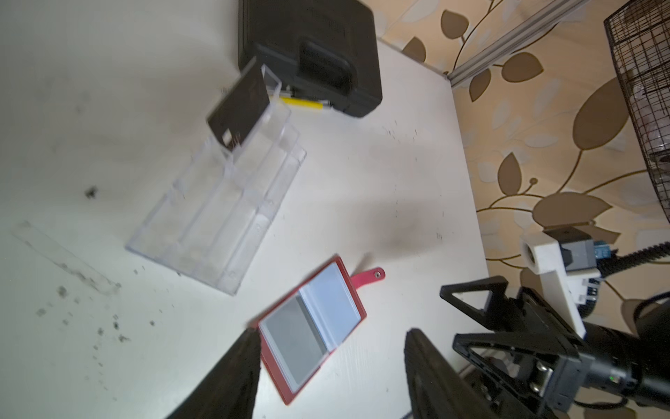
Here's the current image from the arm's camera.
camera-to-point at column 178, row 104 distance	11 in
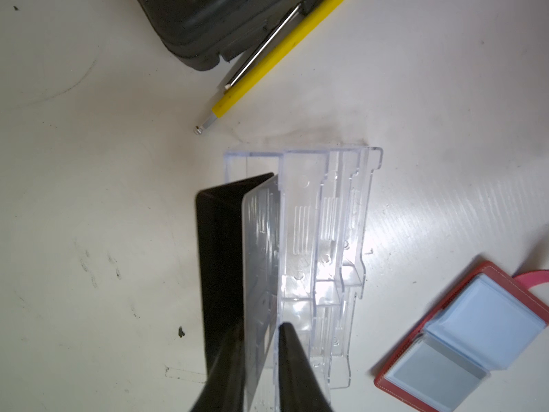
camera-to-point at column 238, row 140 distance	7 in
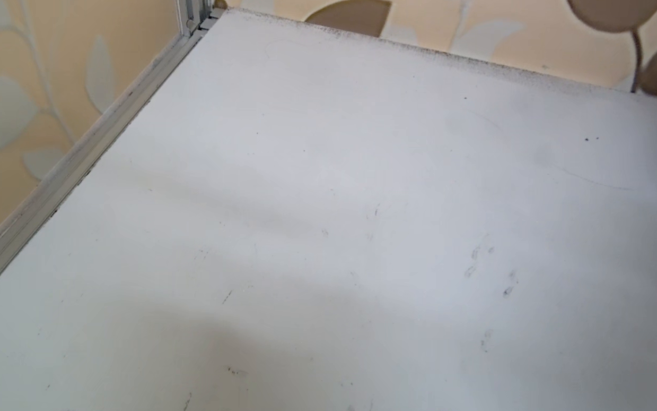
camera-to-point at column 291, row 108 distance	13 in
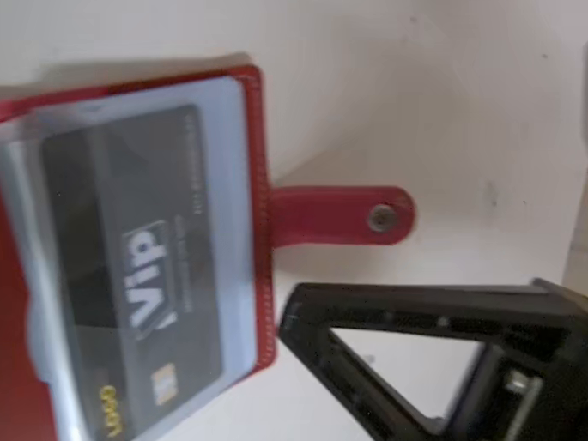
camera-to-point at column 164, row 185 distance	6 in
